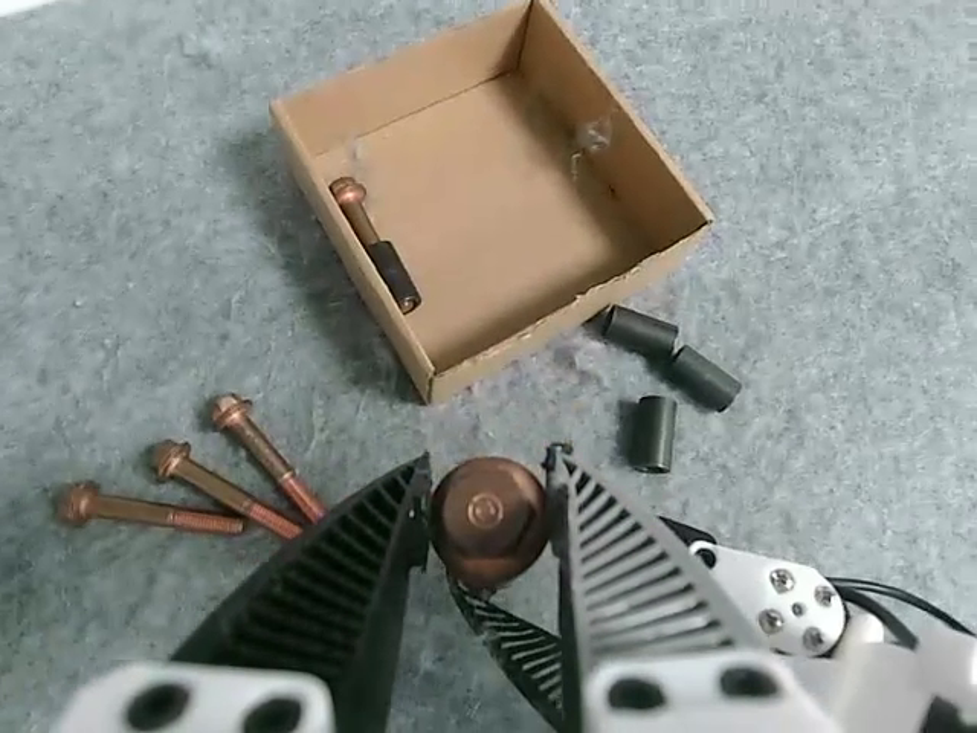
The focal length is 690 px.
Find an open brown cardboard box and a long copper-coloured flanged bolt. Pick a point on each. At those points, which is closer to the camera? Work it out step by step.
Open brown cardboard box: pixel (635, 168), depth ≈ 34.9 cm
Long copper-coloured flanged bolt: pixel (489, 519), depth ≈ 12.2 cm
Comparison: 12.2 < 34.9
Closer: long copper-coloured flanged bolt
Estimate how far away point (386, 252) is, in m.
0.334
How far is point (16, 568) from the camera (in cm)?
28.9
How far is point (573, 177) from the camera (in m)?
0.377
